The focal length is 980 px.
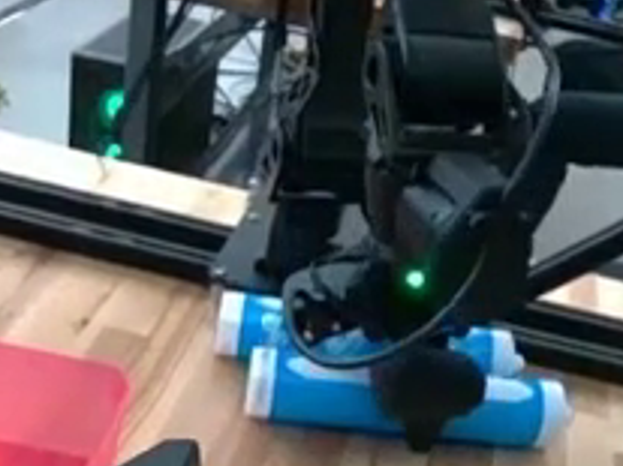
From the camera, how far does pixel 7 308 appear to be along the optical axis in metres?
0.74

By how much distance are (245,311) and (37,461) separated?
18.4cm

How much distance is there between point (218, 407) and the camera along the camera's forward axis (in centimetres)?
67.4

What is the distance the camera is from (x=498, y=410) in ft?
2.16

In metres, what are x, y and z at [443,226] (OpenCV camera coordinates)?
(0.071, -0.003, 0.517)

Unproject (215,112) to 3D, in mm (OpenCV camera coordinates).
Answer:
(-253, -316, 2669)

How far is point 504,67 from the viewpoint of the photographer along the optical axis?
0.56 meters

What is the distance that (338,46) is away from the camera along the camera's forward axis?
2.318 feet

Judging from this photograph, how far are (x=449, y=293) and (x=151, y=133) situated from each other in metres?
1.68

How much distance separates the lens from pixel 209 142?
8.289 feet

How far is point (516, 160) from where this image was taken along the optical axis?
55.3 centimetres

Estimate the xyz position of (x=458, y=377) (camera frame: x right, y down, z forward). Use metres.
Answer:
(0.089, 0.087, 0.579)

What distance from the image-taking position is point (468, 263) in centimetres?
52.6

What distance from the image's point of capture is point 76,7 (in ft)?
12.69

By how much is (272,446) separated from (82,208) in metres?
0.32
